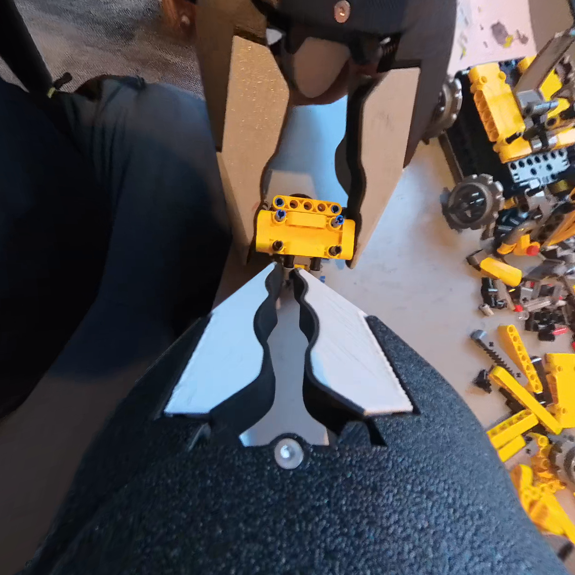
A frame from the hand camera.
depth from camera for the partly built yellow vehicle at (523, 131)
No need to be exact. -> ~182 millimeters.
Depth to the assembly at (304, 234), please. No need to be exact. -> ~144 millimeters.
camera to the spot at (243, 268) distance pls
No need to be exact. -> ~180 millimeters.
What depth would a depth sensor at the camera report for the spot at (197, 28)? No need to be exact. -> ~95 millimeters.
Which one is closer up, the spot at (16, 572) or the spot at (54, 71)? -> The spot at (16, 572).
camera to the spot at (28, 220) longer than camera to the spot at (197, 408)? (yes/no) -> Yes.
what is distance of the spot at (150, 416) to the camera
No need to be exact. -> ~62 millimeters.
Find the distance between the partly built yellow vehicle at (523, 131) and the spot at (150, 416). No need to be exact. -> ~277 millimeters.
